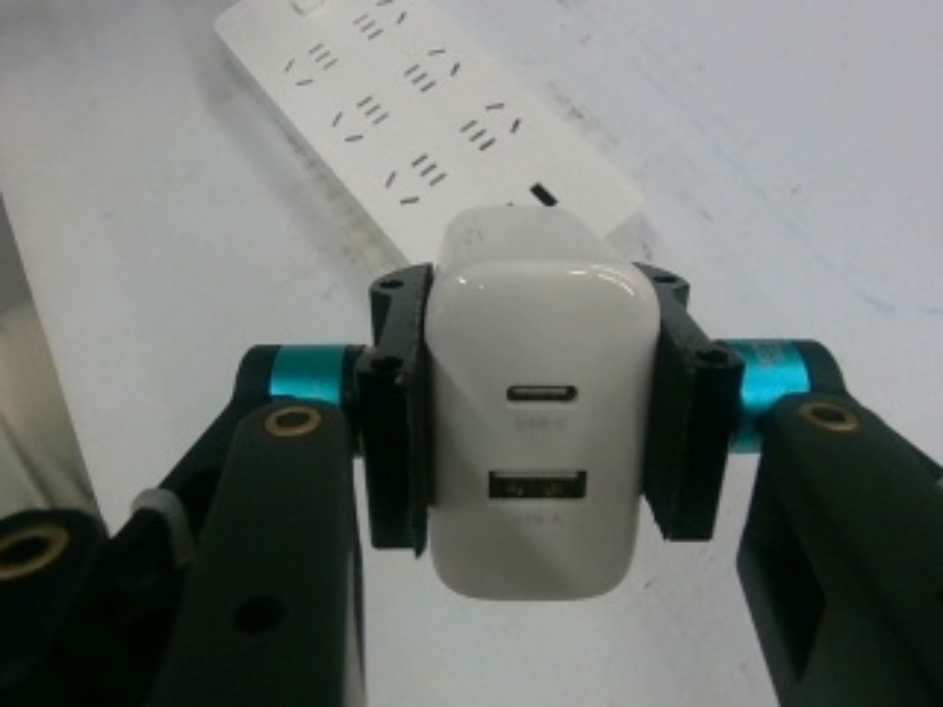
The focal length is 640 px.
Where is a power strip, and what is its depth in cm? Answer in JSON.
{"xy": [422, 110], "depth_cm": 27.1}
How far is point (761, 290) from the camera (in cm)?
25.4
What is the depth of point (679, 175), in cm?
27.8
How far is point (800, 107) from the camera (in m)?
0.283
